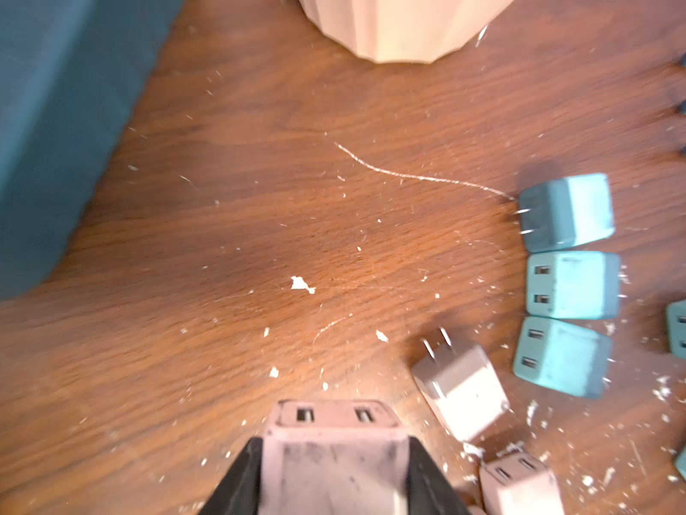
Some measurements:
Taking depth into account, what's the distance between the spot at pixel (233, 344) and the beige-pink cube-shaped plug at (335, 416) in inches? ~4.4 inches.
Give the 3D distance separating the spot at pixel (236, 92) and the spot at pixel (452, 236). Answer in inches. ~6.4 inches.
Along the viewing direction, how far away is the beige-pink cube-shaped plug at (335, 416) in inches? ~3.0 inches.
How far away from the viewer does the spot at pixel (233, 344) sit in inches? ~6.6 inches.
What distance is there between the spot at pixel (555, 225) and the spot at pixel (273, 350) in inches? ~7.5 inches.
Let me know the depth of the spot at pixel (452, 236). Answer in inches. ~8.0 inches.
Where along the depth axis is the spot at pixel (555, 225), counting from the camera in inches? ~7.5 inches.
